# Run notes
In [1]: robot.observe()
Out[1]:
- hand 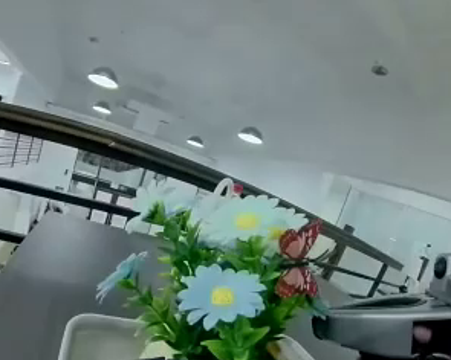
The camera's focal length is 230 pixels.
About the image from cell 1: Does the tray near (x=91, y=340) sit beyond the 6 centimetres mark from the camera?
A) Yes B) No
A
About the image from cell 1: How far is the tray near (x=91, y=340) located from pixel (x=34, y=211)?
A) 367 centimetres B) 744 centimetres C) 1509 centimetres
B
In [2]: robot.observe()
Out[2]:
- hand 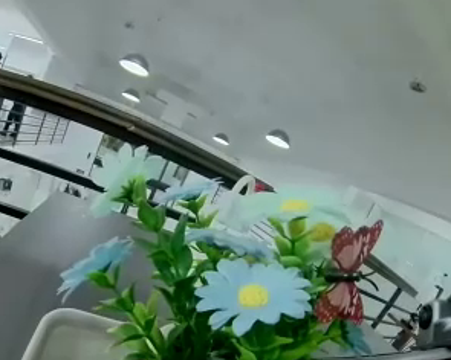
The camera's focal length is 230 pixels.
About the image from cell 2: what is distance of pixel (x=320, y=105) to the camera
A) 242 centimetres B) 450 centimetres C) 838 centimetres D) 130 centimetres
B
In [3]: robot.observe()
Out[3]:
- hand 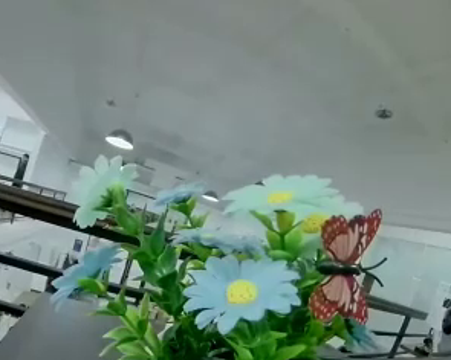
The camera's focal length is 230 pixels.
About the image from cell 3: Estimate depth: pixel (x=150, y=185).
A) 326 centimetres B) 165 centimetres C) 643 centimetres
C
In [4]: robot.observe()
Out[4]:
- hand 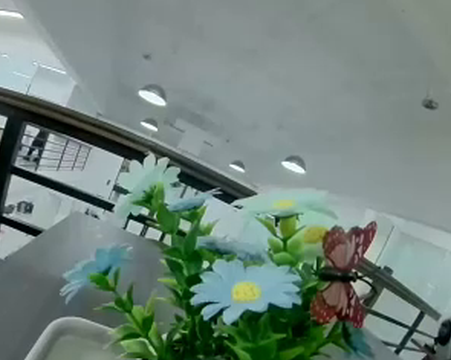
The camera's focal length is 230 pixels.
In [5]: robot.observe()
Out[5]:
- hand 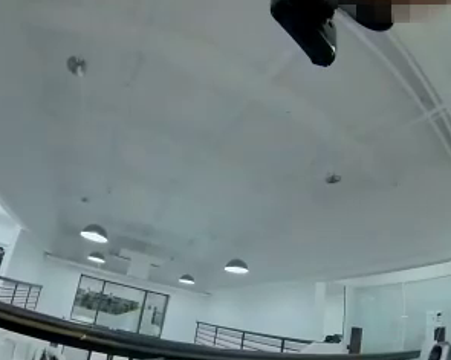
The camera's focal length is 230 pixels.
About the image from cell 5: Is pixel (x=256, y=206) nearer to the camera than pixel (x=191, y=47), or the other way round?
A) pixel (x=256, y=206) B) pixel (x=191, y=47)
B
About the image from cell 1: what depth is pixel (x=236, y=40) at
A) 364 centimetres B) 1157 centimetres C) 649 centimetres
A
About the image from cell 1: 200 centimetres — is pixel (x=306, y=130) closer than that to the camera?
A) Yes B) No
B
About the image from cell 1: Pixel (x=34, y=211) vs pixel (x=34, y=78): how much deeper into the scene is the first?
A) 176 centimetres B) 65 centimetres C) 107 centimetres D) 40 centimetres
A
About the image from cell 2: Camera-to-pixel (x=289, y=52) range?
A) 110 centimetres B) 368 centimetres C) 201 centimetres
B
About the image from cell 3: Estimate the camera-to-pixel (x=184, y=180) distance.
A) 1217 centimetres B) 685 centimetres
B
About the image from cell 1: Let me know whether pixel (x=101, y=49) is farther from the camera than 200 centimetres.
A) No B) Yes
B
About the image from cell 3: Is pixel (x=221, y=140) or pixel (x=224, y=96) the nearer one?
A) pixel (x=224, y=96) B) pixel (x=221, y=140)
A
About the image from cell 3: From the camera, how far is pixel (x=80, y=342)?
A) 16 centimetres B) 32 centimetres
B
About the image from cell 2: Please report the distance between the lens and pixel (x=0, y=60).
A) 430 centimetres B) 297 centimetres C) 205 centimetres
B
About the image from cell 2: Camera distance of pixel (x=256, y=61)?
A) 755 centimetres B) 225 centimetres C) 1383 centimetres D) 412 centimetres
D
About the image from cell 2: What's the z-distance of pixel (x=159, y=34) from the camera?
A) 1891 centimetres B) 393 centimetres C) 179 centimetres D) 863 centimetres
B
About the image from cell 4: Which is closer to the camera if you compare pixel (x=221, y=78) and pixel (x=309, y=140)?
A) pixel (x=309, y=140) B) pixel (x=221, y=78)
B
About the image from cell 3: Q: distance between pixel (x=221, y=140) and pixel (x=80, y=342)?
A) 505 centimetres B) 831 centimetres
A
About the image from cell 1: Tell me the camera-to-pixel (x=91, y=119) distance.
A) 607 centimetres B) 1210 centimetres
A
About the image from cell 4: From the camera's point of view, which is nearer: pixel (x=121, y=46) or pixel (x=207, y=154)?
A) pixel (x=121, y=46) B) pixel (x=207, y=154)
A
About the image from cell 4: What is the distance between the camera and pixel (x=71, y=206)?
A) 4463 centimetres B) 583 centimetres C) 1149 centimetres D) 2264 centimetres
B
